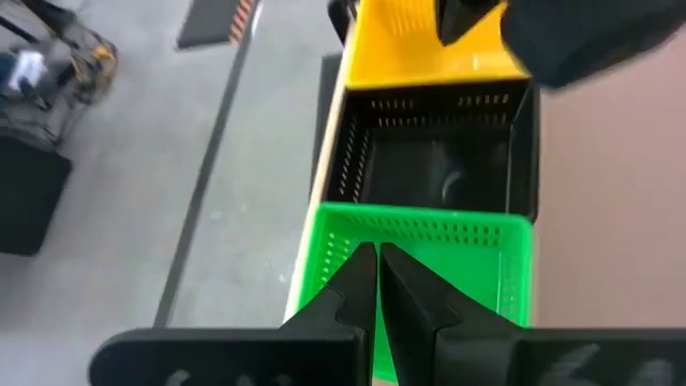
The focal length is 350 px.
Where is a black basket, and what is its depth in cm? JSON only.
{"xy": [436, 148], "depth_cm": 34.3}
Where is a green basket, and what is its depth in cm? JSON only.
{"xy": [473, 246], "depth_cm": 28.4}
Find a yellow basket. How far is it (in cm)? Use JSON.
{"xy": [401, 58], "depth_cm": 39.5}
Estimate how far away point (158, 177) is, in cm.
175.6
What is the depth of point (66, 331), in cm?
165.6
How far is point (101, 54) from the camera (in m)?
2.358
